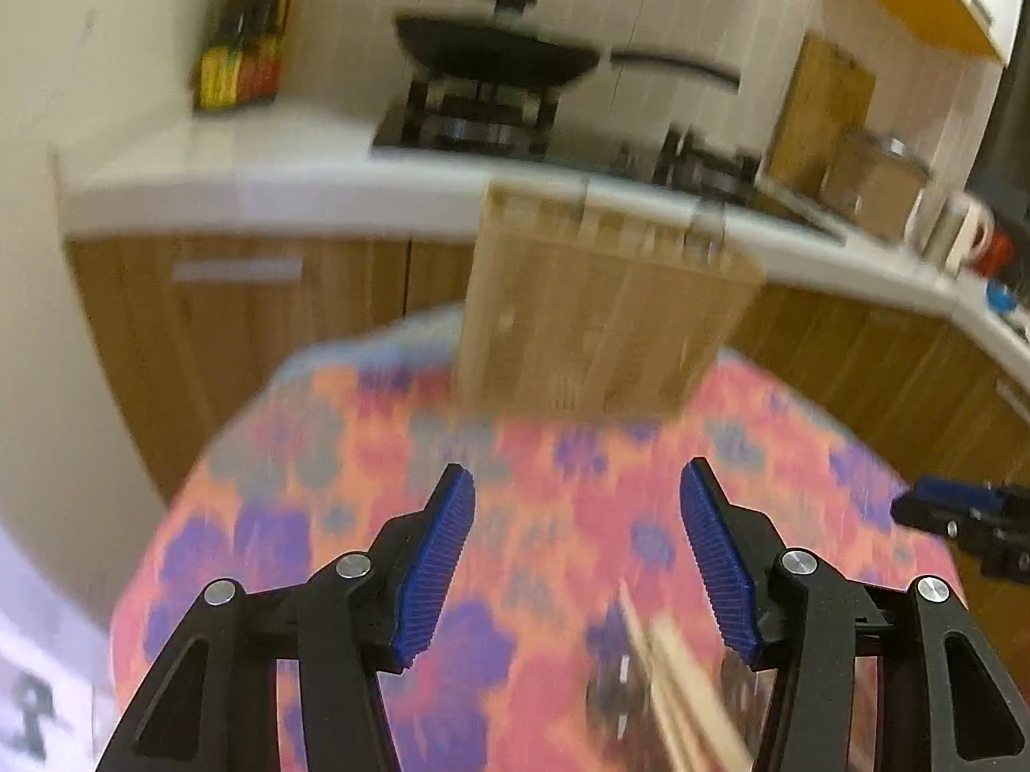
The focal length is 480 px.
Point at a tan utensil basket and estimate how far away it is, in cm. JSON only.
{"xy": [594, 312], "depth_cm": 28.5}
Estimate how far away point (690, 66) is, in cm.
51.1
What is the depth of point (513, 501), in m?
0.274
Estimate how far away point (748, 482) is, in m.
0.342
